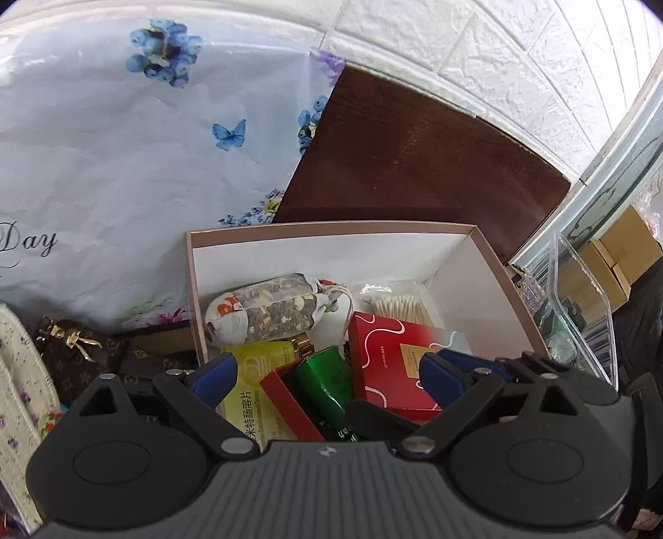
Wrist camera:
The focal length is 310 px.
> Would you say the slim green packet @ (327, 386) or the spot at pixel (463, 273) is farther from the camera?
The spot at pixel (463, 273)
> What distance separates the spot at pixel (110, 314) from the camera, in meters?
About 0.214 meters
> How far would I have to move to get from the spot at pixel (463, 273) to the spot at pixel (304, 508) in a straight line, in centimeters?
About 34.7 centimeters
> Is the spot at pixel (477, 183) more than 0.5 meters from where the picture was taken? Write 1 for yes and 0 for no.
0
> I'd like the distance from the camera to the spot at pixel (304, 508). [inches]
About 1.6 inches
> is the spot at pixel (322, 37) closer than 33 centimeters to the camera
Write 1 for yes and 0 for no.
1
